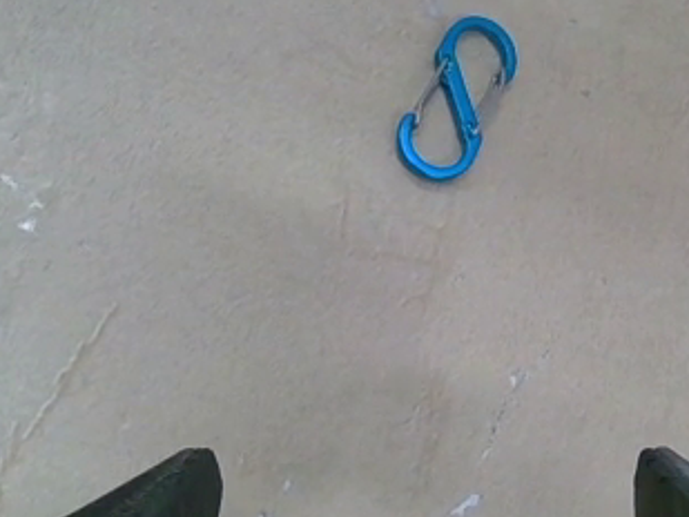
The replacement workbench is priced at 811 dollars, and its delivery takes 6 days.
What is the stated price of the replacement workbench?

The stated price of the replacement workbench is 811 dollars.

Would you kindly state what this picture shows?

The picture shows a blue double-ended carabiner on a worn beige surface with scratches and pale marks, with two dark gripper tips at the lower edge.

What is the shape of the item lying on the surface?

It is shaped like the letter S, with the two loops closed by wire gates.

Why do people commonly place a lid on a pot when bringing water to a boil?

A lid retains heat, so the water boils sooner.

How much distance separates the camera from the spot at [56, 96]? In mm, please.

Around 221 mm.

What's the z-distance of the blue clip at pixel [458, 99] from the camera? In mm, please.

Around 242 mm.

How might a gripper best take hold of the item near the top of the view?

It should close gently across the solid central bar and avoid pressing on the thin wire gates.

